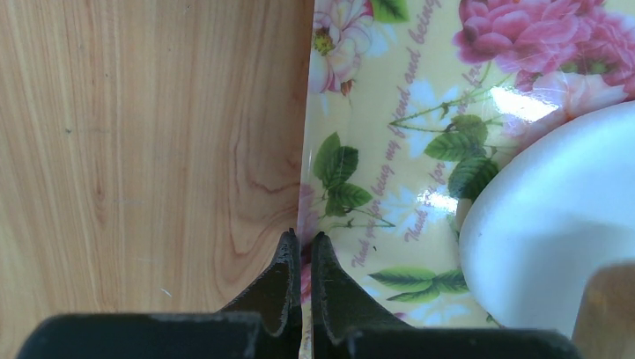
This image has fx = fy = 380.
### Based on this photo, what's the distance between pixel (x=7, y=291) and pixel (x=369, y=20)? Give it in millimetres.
Around 267 millimetres.

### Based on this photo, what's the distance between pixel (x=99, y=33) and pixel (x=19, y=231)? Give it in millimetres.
Around 131 millimetres.

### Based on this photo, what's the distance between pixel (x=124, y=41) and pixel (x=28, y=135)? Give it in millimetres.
Around 70 millimetres.

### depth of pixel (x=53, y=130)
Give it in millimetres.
Around 154 millimetres.

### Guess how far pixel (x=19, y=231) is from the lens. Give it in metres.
Around 0.194 metres.

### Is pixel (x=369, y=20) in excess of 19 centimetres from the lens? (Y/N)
N.

